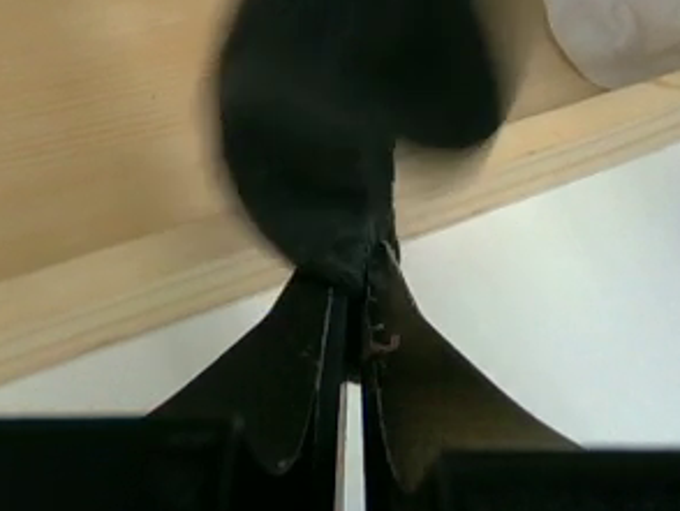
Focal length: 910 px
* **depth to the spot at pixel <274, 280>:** 36 centimeters
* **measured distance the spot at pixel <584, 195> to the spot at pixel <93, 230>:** 23 centimeters
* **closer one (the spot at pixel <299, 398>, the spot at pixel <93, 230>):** The spot at pixel <299, 398>
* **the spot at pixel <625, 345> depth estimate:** 40 centimeters
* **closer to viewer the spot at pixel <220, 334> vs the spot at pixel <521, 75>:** The spot at pixel <220, 334>
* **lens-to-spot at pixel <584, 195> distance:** 44 centimeters
